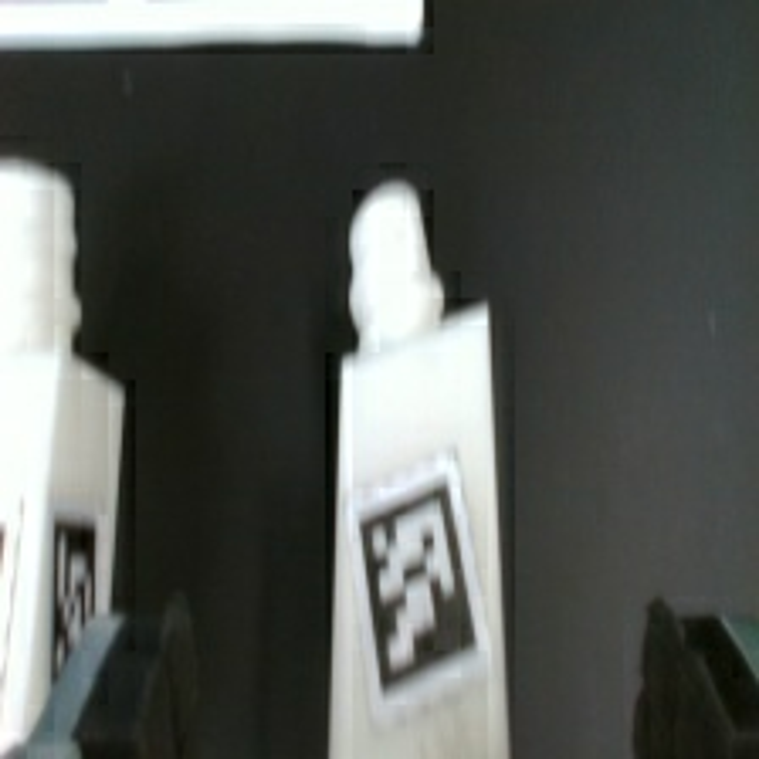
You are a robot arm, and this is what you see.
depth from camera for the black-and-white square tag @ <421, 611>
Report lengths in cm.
10.8 centimetres

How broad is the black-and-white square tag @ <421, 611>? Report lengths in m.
0.024 metres

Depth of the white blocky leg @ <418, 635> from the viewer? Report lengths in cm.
10.7 centimetres

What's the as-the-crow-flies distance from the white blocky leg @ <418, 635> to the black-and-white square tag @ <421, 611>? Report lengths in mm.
3 millimetres

